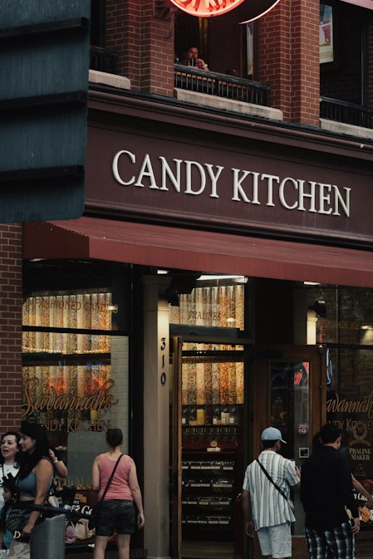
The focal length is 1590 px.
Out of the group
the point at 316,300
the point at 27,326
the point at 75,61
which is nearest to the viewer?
the point at 75,61

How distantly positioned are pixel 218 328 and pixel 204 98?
284 cm

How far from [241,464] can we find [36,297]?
3.95 metres

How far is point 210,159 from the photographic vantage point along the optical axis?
718 inches

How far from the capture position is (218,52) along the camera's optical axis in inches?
759

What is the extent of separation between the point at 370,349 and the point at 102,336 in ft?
16.7

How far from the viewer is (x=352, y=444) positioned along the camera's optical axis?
21.0m

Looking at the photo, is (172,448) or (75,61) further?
(172,448)

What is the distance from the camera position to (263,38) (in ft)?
64.9

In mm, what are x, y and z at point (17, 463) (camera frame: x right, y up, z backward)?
(-1422, -1551, -13580)

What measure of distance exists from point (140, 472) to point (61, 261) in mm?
2631

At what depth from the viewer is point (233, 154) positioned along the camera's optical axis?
1855 cm

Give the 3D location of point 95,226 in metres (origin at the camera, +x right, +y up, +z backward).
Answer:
(-0.93, 0.54, -16.33)

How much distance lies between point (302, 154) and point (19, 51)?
32.3 feet

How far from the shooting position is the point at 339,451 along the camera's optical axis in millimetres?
14922

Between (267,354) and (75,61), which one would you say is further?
(267,354)

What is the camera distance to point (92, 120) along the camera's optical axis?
16671mm

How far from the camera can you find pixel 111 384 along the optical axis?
17802 mm

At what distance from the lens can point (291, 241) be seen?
19405 mm

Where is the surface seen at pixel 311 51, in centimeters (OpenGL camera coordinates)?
(157, 287, -1990)

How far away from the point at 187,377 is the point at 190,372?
0.07 m

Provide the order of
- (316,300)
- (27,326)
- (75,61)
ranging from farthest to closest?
(316,300) → (27,326) → (75,61)
